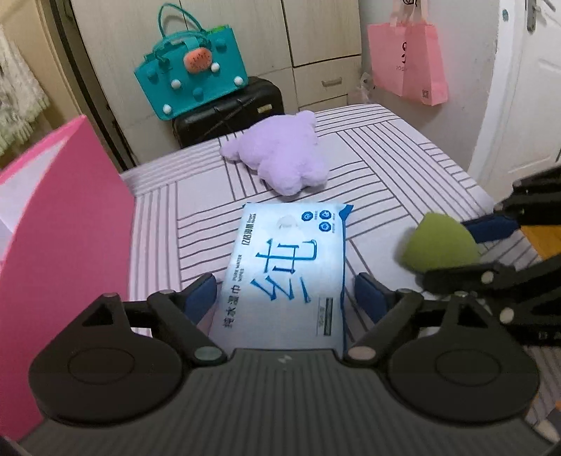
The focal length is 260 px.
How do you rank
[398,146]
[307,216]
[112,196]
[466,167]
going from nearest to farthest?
1. [307,216]
2. [112,196]
3. [398,146]
4. [466,167]

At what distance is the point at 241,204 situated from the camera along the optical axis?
0.22m

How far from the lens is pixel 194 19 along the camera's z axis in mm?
611

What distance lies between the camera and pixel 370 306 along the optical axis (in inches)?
4.71

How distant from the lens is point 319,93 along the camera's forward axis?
1.02 meters

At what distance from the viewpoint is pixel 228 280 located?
0.505 ft

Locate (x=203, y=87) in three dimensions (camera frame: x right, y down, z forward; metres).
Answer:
(-0.224, -0.367, 0.654)

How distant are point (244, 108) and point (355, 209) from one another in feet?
2.06

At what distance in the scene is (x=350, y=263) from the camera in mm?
165

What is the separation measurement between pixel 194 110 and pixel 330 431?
784mm

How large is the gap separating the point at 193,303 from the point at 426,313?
99 mm

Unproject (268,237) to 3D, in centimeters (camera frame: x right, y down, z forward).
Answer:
(-0.9, 1.3, 16.8)

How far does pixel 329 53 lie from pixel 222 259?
102.3 centimetres

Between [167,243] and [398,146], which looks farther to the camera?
[398,146]

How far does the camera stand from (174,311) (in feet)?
0.27

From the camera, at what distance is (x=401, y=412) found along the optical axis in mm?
34

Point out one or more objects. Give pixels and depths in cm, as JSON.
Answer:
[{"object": "teal felt bag", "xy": [189, 77], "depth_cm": 61.5}, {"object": "black suitcase", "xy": [231, 112], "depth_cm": 70.5}, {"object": "purple plush toy", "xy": [281, 154], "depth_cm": 20.3}, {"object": "pink open box", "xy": [63, 225], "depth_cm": 11.4}]

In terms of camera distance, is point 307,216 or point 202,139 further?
point 202,139
